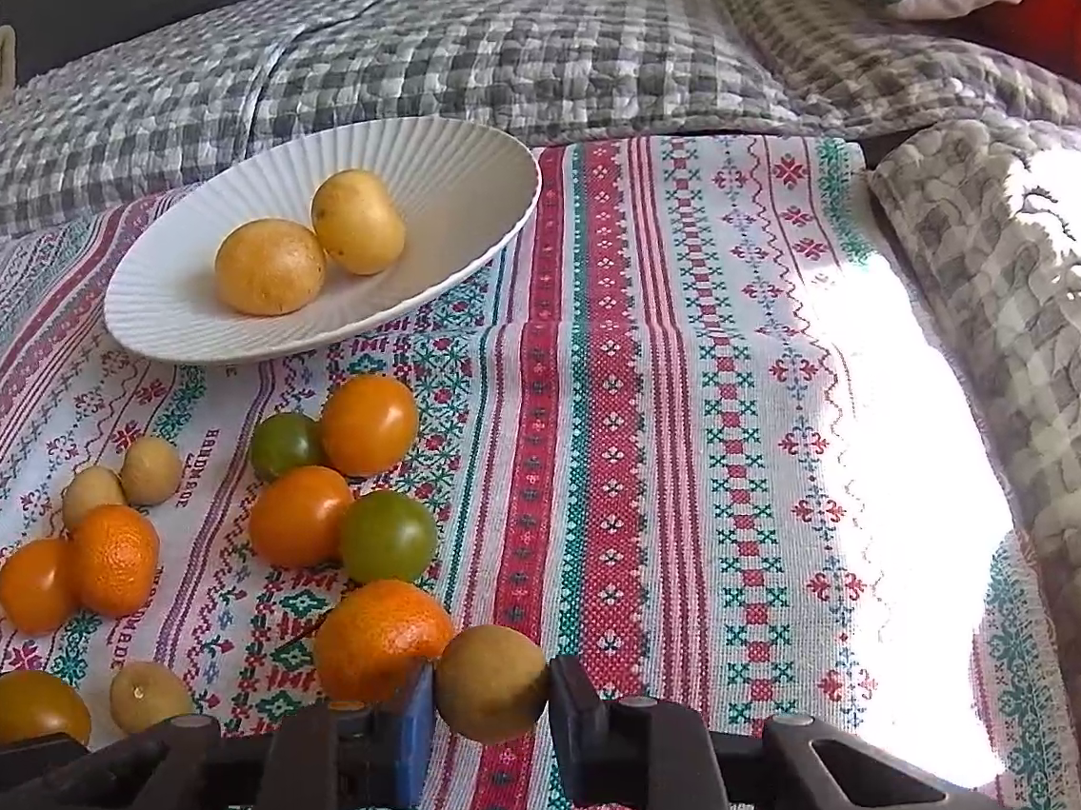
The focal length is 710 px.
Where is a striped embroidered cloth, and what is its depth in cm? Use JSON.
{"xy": [687, 435], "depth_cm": 23.5}
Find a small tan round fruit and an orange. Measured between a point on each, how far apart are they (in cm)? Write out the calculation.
Small tan round fruit: pixel (491, 682), depth ≈ 13.7 cm
Orange: pixel (382, 640), depth ≈ 17.0 cm
Offset in the image plane ≈ 2.7 cm
Depth offset = 17.0 - 13.7 = 3.3 cm
Total distance = √(offset in the image plane² + depth offset²) = √(2.7² + 3.3²) = 4.3 cm
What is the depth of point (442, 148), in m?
0.338
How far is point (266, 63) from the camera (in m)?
0.425
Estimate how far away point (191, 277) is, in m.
0.318
